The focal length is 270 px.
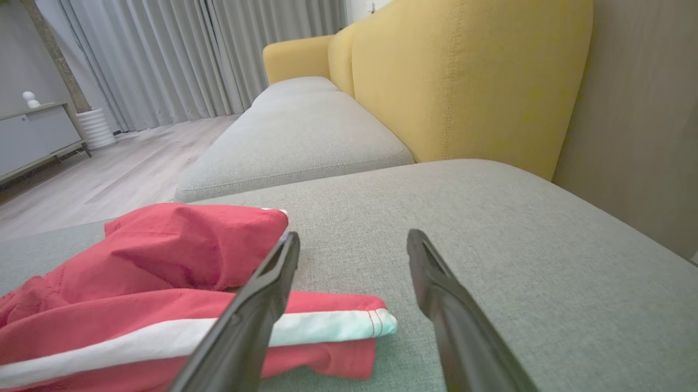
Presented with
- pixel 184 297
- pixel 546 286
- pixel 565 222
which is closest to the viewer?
pixel 184 297

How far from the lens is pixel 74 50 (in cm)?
263.2

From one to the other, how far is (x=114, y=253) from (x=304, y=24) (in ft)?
11.807

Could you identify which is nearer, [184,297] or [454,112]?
[184,297]

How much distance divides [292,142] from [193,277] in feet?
1.666

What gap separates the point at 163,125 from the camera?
128.04 inches

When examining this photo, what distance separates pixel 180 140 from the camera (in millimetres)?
2438

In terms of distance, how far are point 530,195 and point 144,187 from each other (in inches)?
73.67

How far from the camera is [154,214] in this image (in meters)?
0.198

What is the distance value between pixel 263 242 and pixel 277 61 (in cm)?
270.9

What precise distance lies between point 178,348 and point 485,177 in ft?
1.298

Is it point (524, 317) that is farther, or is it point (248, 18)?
point (248, 18)

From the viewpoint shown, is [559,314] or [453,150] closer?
[559,314]

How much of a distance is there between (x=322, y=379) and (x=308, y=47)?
9.058 ft

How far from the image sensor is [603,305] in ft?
0.611

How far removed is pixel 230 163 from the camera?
605mm

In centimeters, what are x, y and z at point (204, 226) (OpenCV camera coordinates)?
(-11.0, 0.6, 20.2)

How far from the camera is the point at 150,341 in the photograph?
13.6 centimetres

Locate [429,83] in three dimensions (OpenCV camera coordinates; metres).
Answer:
(0.162, -0.273, 0.542)

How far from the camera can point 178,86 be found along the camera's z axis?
3.089 meters

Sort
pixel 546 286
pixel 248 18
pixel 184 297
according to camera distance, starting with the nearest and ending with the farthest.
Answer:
1. pixel 184 297
2. pixel 546 286
3. pixel 248 18

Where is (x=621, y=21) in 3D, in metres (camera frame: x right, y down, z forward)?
(0.483, -0.350, 0.443)

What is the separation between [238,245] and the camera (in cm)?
20.9
